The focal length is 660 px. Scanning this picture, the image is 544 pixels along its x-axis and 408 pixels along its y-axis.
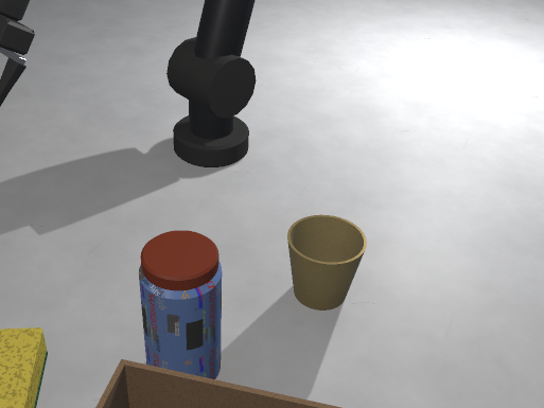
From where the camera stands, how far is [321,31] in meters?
1.372

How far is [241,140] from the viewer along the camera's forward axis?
0.925m

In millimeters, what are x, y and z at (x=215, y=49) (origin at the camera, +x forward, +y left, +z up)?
(854, 73, 200)

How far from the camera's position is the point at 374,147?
99.4 centimetres

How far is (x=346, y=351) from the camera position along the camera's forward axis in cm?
66.1

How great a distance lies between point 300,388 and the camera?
619 mm

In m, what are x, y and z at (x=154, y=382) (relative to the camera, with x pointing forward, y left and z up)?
(0.482, 0.087, -0.132)

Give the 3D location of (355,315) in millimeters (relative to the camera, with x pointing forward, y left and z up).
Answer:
(703, -89, -119)

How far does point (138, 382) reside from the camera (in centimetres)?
48.6

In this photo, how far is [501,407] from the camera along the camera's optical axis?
0.615 meters

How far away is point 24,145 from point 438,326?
24.67 inches

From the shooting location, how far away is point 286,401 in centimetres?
46.1

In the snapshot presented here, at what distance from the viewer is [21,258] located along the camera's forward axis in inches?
29.40
